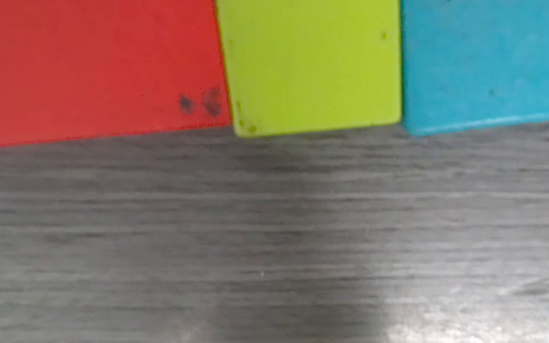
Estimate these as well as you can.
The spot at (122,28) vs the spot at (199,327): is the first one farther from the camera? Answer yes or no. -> no
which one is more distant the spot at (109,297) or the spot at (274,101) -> the spot at (109,297)
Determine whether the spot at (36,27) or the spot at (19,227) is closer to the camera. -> the spot at (36,27)
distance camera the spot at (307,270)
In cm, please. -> 10 centimeters
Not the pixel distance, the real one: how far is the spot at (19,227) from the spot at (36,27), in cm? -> 4 centimeters
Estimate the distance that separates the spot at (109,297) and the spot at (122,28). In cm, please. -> 6 centimeters
